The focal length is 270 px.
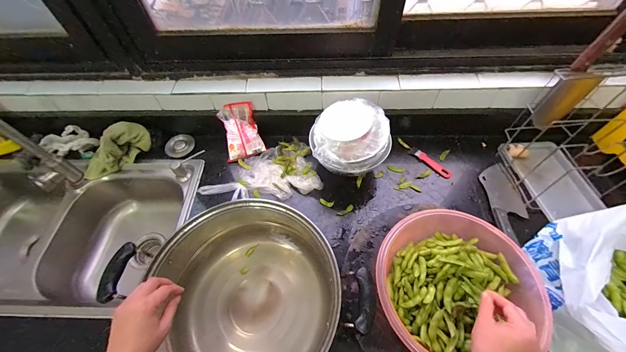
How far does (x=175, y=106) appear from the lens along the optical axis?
2.476ft

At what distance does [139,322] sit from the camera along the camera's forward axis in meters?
0.366

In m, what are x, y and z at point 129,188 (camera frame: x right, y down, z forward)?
(-0.562, 0.038, 0.821)

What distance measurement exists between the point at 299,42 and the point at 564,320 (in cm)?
77.5

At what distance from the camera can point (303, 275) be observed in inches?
21.59

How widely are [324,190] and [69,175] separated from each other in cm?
69.4

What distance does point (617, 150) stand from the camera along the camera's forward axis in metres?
0.628

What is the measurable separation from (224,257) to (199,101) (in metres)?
0.440

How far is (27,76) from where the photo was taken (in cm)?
76.9

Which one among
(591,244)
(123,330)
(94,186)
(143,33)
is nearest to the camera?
(123,330)

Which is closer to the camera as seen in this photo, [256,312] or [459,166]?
[256,312]

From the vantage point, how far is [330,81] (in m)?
0.717

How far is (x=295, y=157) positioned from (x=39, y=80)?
0.780 metres

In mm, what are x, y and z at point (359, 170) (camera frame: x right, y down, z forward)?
(107, -13, 617)

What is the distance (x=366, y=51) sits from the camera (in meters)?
0.678

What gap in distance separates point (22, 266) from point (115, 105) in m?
0.578

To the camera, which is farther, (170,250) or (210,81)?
(210,81)

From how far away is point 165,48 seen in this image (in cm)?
70.6

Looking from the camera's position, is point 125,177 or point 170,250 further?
point 125,177

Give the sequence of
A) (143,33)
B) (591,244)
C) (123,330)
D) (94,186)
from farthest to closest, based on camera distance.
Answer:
(94,186) > (143,33) > (591,244) > (123,330)

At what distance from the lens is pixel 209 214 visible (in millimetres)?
506

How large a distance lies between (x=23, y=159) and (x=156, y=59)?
1.746ft

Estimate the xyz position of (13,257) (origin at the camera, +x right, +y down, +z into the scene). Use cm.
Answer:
(-92.3, 25.2, 82.6)
